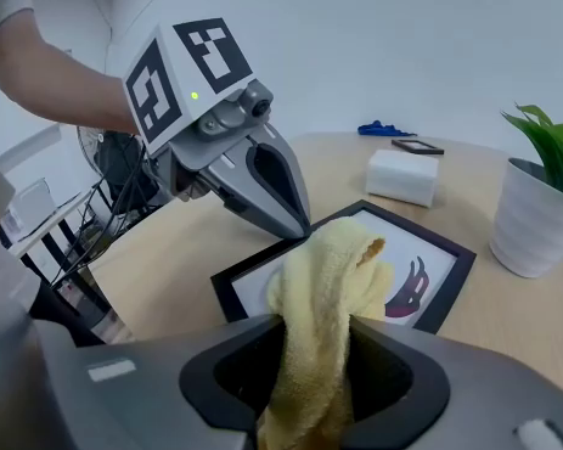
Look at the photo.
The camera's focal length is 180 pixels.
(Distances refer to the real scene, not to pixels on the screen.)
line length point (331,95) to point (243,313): 97.4 centimetres.
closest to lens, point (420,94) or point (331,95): Point (420,94).
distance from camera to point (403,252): 14.7 centimetres.
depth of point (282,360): 8.4 centimetres.
